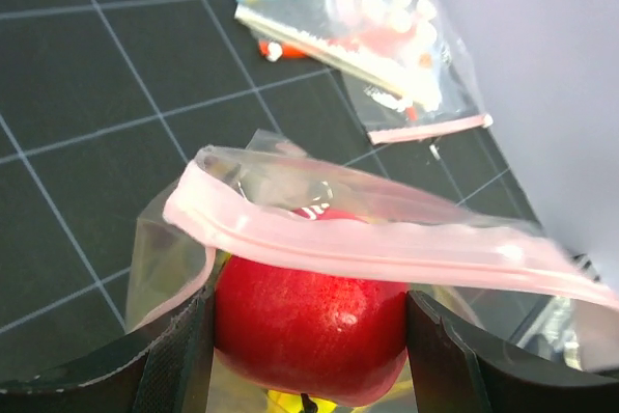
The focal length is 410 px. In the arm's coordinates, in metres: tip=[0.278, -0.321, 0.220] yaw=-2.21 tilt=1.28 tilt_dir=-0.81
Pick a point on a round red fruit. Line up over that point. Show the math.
Round red fruit: at (306, 322)
Where the gripper would land: (313, 301)
Offset right in the image ≈ -0.015 m
Offset up in the image ≈ -0.012 m
Image right, in the arm's axes = (cos(yaw), sin(yaw)) = (cos(-2.21), sin(-2.21)) = (-0.597, -0.803)
Image up, in the arm's axes = (-sin(yaw), cos(yaw)) = (0.803, -0.597)
Move = offset right × image right + offset up × image up = -0.015 × (-0.597, -0.803) + (-0.012) × (0.803, -0.597) = (-0.001, 0.019) m
New position = tip + move = (0.278, -0.321) + (-0.001, 0.019) = (0.277, -0.302) m
Distance to move = √((-0.001)² + 0.019²) = 0.019 m
Lined up to begin with (within 0.02 m)? 0.019 < 0.02, so yes
